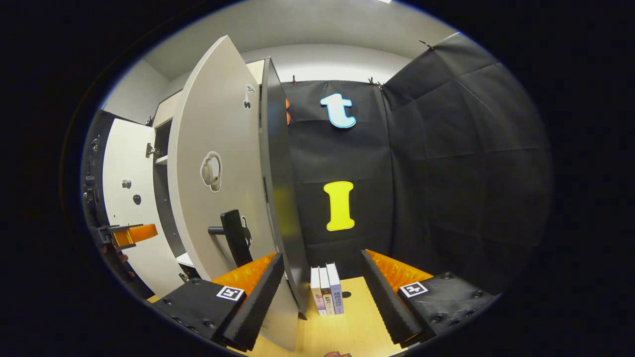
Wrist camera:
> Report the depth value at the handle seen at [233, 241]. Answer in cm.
13.3 cm or so.
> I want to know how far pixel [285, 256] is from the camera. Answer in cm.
I'd estimate 35.9 cm.
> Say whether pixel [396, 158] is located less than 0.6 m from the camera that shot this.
no
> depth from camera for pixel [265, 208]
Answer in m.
0.340 m from the camera.
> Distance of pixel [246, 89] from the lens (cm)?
Around 26.8 cm.
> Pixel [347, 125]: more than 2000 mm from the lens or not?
no
